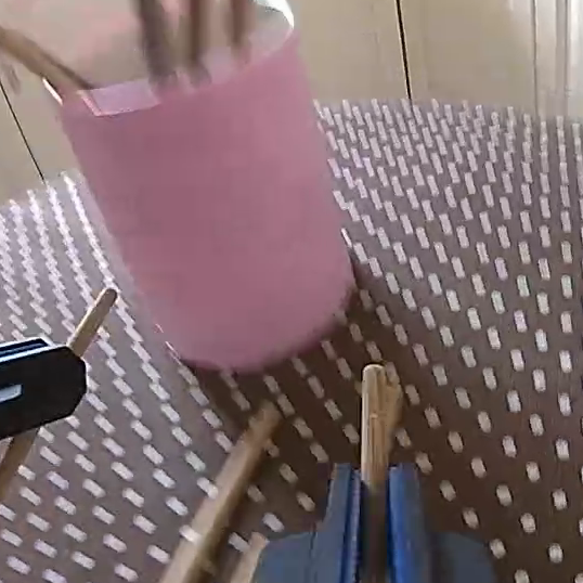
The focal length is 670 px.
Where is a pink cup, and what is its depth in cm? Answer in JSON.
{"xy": [209, 183], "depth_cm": 18.3}
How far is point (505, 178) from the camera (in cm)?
28.2
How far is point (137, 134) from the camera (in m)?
0.166
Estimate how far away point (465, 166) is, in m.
0.295
